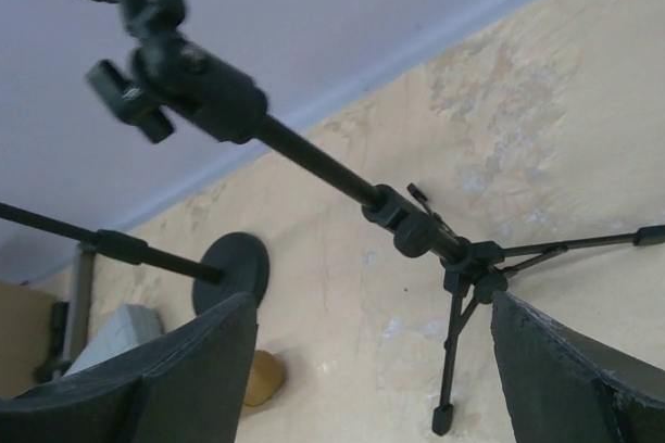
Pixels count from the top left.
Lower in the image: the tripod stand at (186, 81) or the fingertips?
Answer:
the fingertips
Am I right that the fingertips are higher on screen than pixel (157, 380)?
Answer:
yes
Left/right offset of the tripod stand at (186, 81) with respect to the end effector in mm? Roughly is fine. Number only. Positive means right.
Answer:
-53
